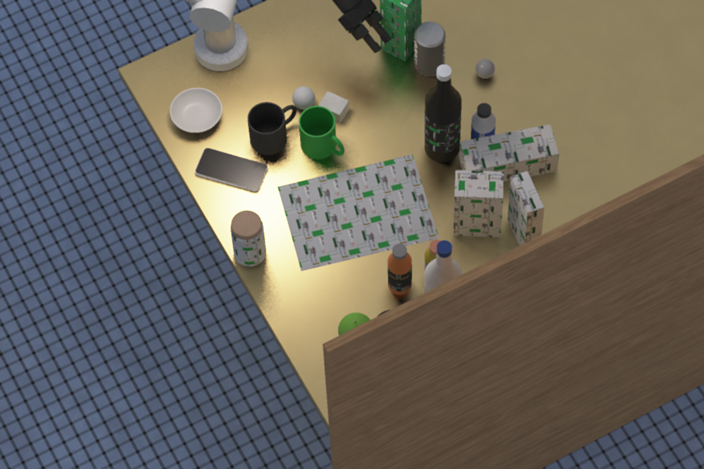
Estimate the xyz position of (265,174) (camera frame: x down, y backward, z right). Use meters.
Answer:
(-0.126, -4.866, -0.184)

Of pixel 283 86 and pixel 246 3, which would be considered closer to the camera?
pixel 283 86

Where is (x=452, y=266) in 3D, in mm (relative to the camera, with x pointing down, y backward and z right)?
(62, -4495, 196)

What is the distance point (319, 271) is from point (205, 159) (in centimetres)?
36.2

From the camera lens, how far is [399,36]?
4928mm

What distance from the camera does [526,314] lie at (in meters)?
4.52

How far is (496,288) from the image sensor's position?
434.2 centimetres

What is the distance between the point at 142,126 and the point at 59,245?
0.39m

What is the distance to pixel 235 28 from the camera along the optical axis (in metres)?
5.01

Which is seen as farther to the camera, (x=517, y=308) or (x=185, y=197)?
(x=185, y=197)

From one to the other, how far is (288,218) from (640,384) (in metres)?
0.94

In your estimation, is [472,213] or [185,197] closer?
[472,213]

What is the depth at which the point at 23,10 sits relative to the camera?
5.95m

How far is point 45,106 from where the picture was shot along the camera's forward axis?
5809 mm

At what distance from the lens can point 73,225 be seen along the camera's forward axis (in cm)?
564.3

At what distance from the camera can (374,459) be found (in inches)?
186.53

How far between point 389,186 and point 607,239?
0.61 meters
